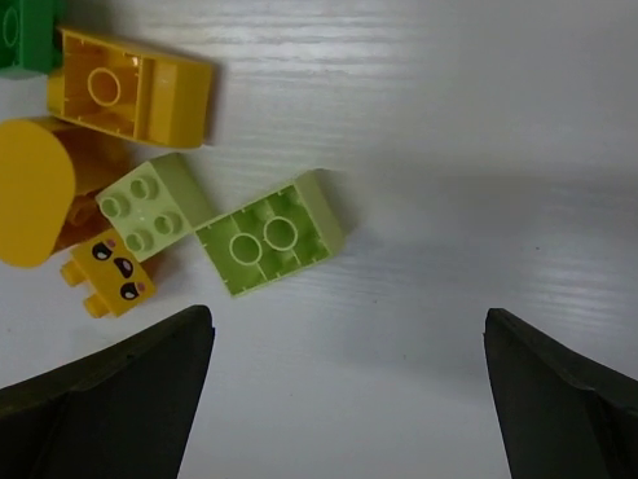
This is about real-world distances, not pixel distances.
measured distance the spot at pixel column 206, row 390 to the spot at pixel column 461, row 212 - 15.1 centimeters
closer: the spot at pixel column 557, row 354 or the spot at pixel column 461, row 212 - the spot at pixel column 557, row 354
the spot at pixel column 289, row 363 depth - 23.2 centimeters
